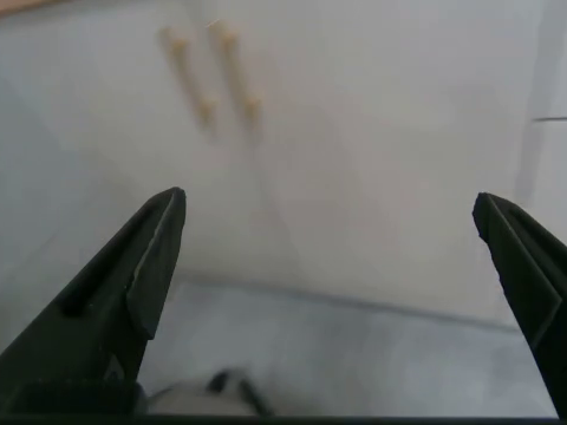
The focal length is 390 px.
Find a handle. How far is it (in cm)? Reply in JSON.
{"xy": [176, 45], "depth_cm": 52.3}
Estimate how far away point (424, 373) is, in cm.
75.8
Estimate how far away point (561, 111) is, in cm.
46.0
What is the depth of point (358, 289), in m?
0.90
